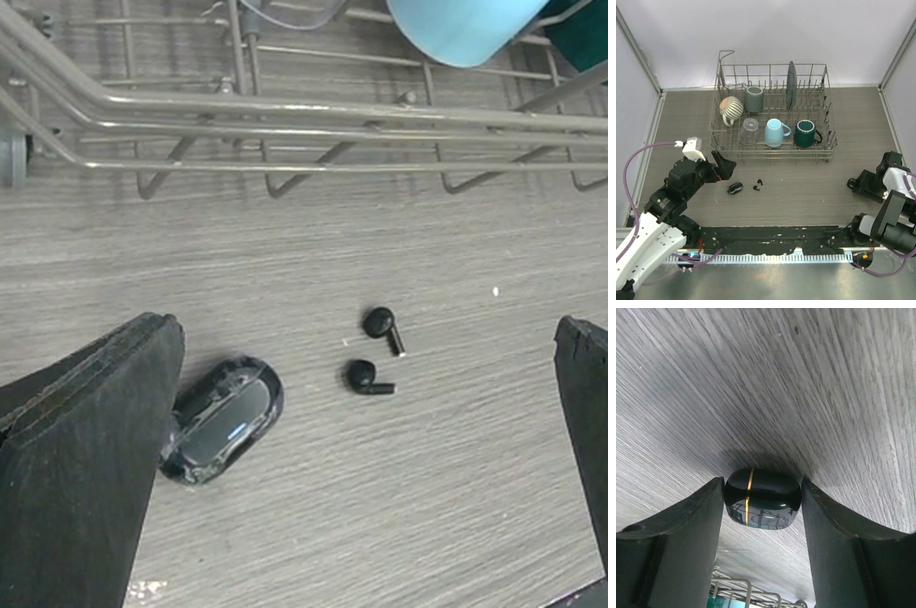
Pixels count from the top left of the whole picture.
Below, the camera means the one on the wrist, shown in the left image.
How far left or right of the fingertips is the charging case seen at x=222, y=418? No need to be exact. -> Left 67 mm.
Is the dish rack seen at x=396, y=136 less than 200 mm from where the fingers end? (yes/no) -> Yes.
Give the depth of the charging case seen at x=222, y=418 relative to the camera. No need to be exact. -> Around 286 mm.
